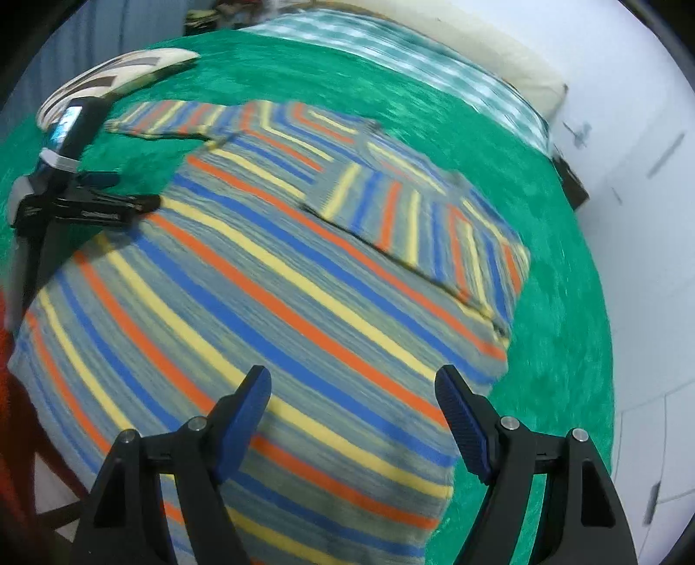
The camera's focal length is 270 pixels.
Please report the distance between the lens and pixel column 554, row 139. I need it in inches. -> 48 in
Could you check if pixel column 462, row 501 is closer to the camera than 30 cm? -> yes
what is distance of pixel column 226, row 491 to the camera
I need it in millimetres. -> 119 mm
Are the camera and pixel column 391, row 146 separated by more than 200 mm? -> yes
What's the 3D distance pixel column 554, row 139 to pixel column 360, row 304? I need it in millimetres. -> 2043 mm
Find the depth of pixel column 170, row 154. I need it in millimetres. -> 227 mm
